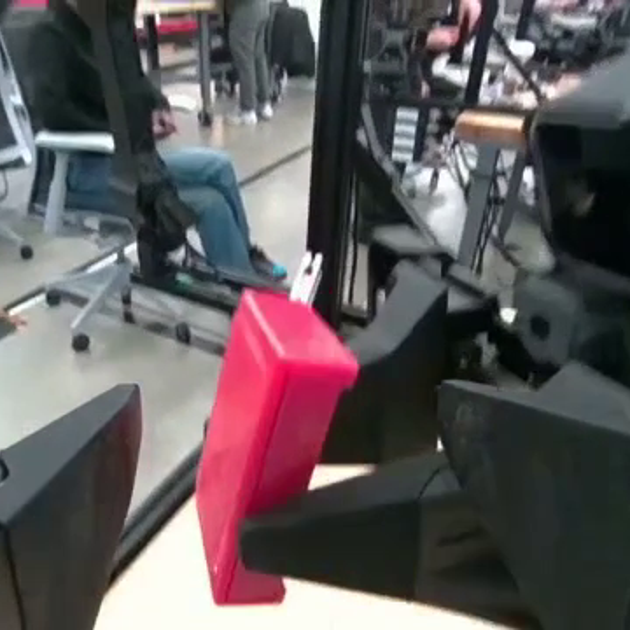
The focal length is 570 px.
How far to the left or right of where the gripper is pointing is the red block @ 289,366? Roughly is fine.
2 mm left to line up with the red block @ 289,366.
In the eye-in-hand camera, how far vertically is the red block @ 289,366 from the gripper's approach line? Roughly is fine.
Jog 8 mm up.
